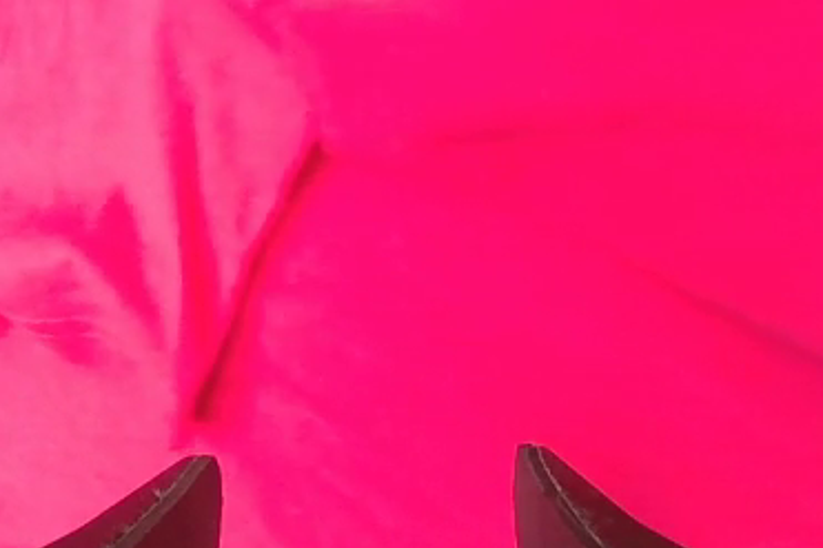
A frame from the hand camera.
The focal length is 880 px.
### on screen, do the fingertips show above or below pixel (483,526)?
Above.

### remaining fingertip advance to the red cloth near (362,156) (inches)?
~3.8 in.

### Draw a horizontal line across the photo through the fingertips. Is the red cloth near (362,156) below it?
No.

